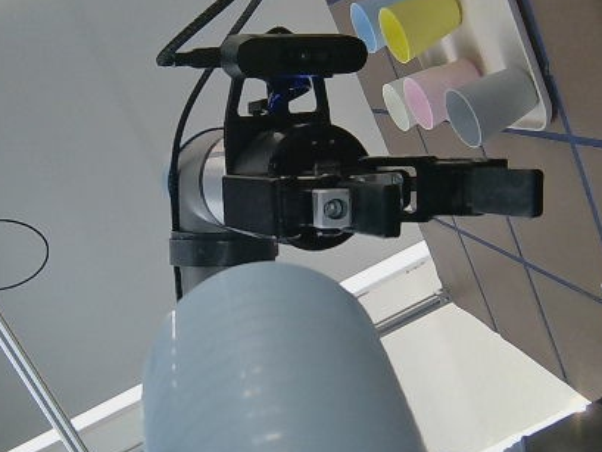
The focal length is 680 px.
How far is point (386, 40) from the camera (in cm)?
91.8
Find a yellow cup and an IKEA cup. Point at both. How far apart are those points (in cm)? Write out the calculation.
Yellow cup: at (427, 16), depth ≈ 86.5 cm
IKEA cup: at (395, 102), depth ≈ 100.9 cm
Offset in the image plane ≈ 8.0 cm
Depth offset = 100.9 - 86.5 = 14.4 cm
Total distance = sqrt(offset in the image plane^2 + depth offset^2) = sqrt(8.0^2 + 14.4^2) = 16.5 cm
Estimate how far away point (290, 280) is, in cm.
17.1
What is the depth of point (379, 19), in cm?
94.5
